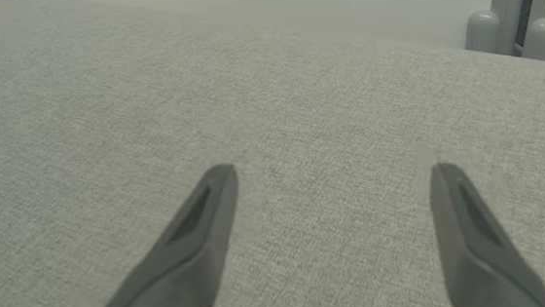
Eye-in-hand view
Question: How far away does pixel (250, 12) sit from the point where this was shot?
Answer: 0.772m

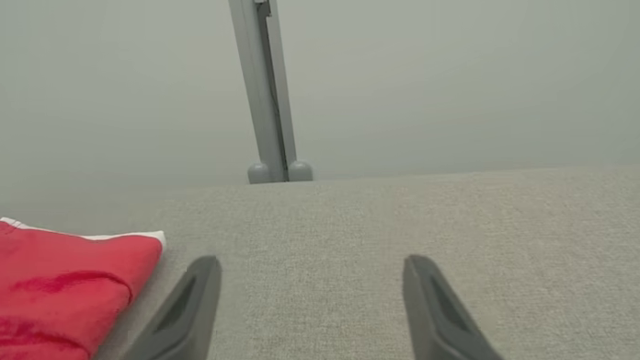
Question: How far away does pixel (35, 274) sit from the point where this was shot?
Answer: 0.262m

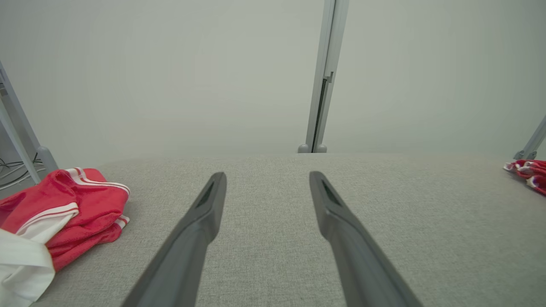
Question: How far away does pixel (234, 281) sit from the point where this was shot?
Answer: 0.211m

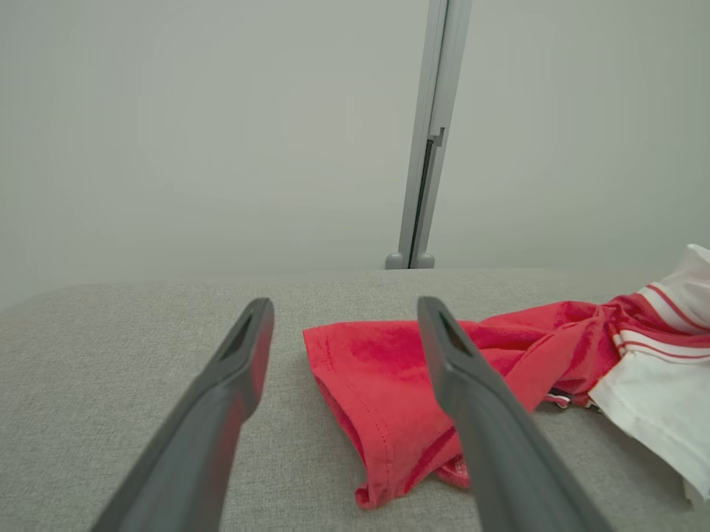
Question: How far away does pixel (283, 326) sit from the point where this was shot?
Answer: 0.346m

